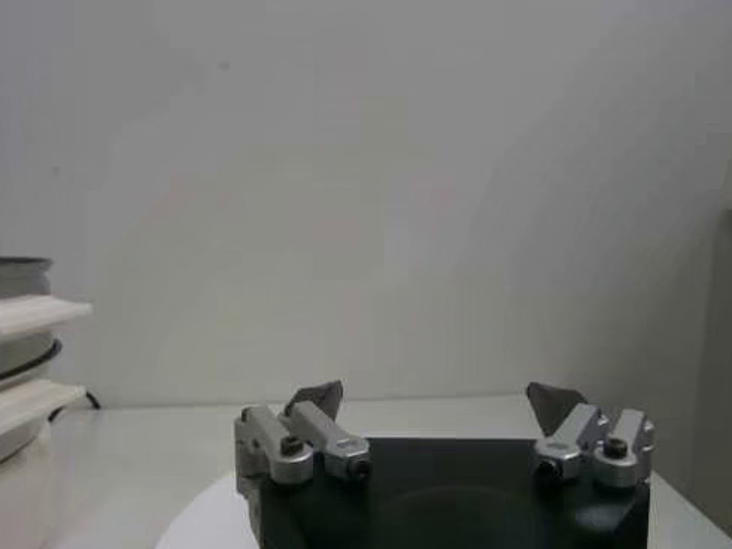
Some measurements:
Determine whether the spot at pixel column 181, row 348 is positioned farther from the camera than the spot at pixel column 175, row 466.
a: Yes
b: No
a: Yes
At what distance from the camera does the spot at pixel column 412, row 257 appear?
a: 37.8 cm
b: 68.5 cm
b: 68.5 cm
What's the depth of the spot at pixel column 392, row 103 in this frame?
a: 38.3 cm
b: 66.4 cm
b: 66.4 cm
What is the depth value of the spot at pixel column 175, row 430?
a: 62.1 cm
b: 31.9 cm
a: 62.1 cm
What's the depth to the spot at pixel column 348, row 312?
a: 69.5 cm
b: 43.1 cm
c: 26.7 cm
a: 69.5 cm
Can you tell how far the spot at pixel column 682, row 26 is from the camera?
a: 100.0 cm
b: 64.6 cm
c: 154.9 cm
b: 64.6 cm
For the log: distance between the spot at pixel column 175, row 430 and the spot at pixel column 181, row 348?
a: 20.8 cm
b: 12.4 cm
b: 12.4 cm
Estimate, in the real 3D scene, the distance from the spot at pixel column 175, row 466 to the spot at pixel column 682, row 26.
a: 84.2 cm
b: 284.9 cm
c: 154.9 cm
a: 84.2 cm
